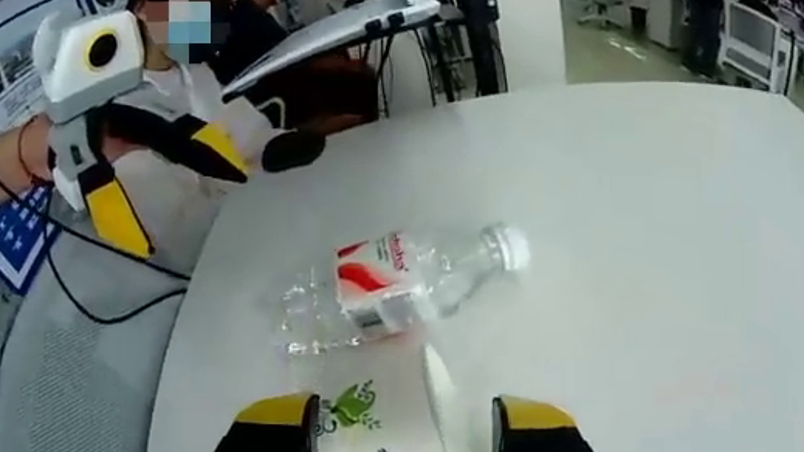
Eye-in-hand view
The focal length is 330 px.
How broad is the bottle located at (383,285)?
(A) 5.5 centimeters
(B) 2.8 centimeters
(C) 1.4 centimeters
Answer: (A) 5.5 centimeters
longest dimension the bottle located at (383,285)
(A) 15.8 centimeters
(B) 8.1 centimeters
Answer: (A) 15.8 centimeters
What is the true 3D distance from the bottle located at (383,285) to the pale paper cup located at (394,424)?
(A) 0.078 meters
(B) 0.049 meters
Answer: (A) 0.078 meters
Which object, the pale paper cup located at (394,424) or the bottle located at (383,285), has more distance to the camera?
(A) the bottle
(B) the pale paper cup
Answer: (A) the bottle
